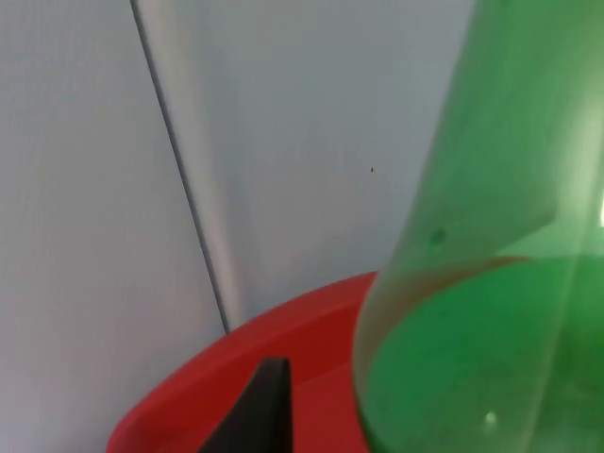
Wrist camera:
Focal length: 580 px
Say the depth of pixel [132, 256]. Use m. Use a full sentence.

The camera sees pixel [132, 256] at a depth of 0.266 metres.

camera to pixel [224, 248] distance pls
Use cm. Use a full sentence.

The camera sees pixel [224, 248] at a depth of 29.7 centimetres.

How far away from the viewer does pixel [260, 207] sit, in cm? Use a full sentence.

The depth of pixel [260, 207] is 30.1 centimetres.

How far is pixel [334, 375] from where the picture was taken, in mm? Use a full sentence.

In camera coordinates, pixel [334, 375] has a depth of 295 millimetres.

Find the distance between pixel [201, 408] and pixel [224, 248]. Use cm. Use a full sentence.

A straight line from pixel [201, 408] to pixel [224, 248] would be 7.9 centimetres long.

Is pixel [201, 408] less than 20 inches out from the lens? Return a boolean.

true

